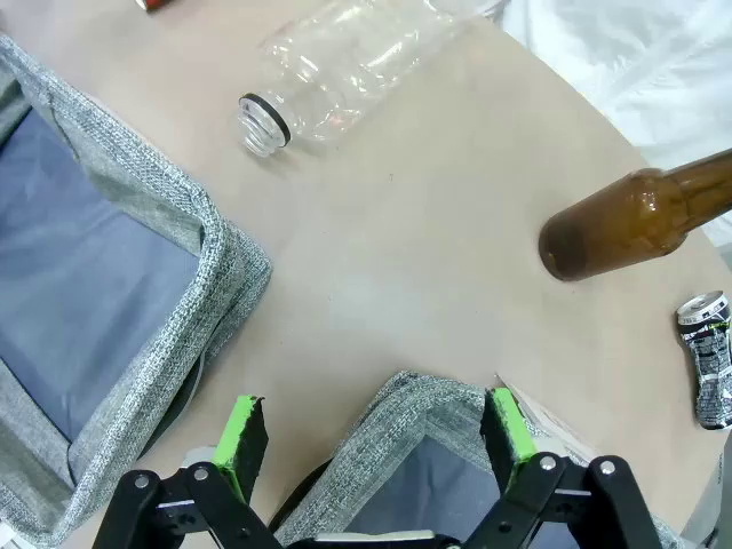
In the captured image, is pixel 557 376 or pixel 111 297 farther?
pixel 557 376

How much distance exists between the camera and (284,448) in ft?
0.82

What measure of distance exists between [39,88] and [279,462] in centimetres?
26.3

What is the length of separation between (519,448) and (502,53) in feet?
1.14

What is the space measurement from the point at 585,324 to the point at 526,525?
26.3 cm

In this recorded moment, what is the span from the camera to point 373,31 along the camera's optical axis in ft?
1.01

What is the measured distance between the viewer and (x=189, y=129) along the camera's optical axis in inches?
10.73

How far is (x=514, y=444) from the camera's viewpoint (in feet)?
0.34

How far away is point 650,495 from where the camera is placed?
284 mm

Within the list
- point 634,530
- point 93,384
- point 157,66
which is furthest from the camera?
point 157,66

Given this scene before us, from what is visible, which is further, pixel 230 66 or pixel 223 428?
pixel 230 66

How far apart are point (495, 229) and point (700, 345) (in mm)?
232

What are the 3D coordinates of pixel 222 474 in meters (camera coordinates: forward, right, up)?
(0.093, -0.037, -0.049)

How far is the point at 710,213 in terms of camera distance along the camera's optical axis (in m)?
0.17

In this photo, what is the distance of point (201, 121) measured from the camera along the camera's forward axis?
10.81 inches

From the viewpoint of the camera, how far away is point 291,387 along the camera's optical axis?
10.12 inches

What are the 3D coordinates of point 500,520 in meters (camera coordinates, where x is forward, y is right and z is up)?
(0.075, 0.028, -0.051)

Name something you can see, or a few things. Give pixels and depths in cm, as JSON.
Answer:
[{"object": "dented black metal can", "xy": [709, 357], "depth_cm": 28.1}]
